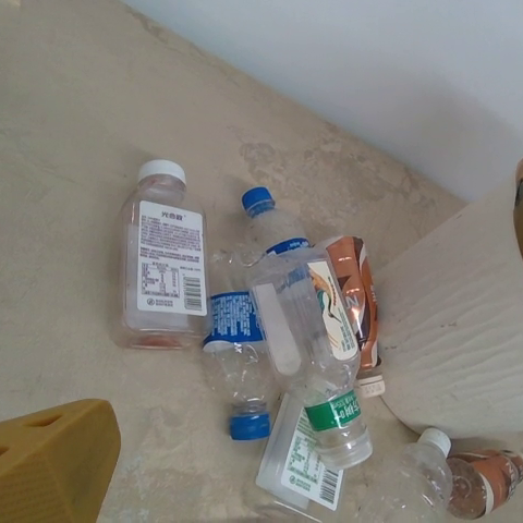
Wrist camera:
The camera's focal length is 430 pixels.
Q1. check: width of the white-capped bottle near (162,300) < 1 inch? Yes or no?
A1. no

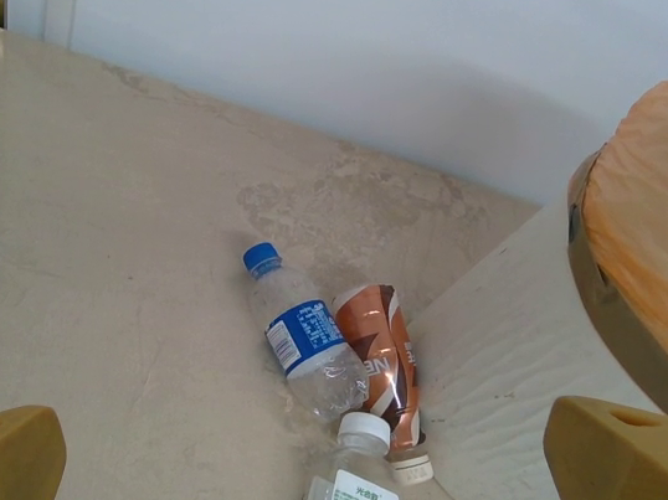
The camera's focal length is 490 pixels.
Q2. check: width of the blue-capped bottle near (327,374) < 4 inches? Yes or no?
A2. yes

